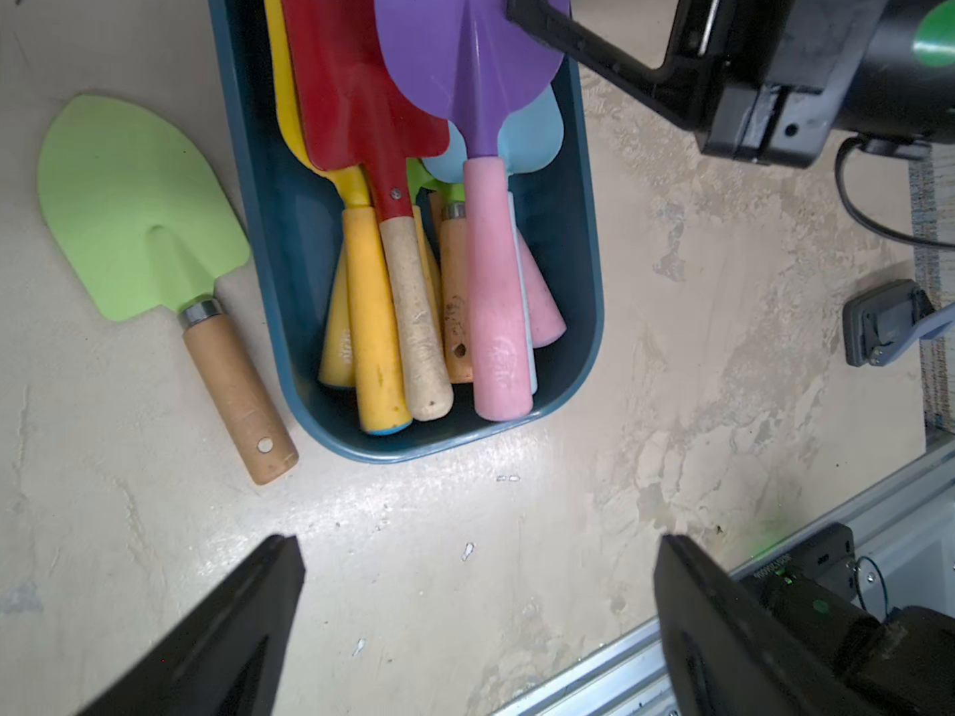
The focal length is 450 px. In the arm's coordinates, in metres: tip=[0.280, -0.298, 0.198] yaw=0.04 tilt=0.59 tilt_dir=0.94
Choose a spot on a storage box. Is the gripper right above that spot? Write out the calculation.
Storage box: pixel (583, 261)
Going straight down, the gripper lands at: (379, 416)
Offset right in the image ≈ 0.110 m
Offset up in the image ≈ 0.068 m
Image right, in the arm's axes = (cos(yaw), sin(yaw)) = (cos(0.04), sin(0.04)) = (0.999, 0.040)
Image up, in the arm's axes = (-sin(yaw), cos(yaw)) = (-0.040, 0.999)
Move = offset right × image right + offset up × image up = 0.110 × (0.999, 0.040) + 0.068 × (-0.040, 0.999) = (0.107, 0.072) m
Goal = tip + move = (0.280, -0.298) + (0.107, 0.072) = (0.387, -0.226) m
Distance to move = √(0.107² + 0.072²) = 0.129 m
Lined up (within 0.02 m)? 0.129 ≥ 0.02, so no
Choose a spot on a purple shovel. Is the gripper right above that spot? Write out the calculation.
Purple shovel: pixel (457, 31)
Going straight down, the gripper lands at: (379, 416)
Offset right in the image ≈ 0.022 m
Offset up in the image ≈ 0.143 m
Image right, in the arm's axes = (cos(yaw), sin(yaw)) = (cos(0.04), sin(0.04)) = (0.999, 0.040)
Image up, in the arm's axes = (-sin(yaw), cos(yaw)) = (-0.040, 0.999)
Move = offset right × image right + offset up × image up = 0.022 × (0.999, 0.040) + 0.143 × (-0.040, 0.999) = (0.016, 0.144) m
Goal = tip + move = (0.280, -0.298) + (0.016, 0.144) = (0.296, -0.154) m
Distance to move = √(0.016² + 0.144²) = 0.145 m
Lined up (within 0.02 m)? 0.145 ≥ 0.02, so no
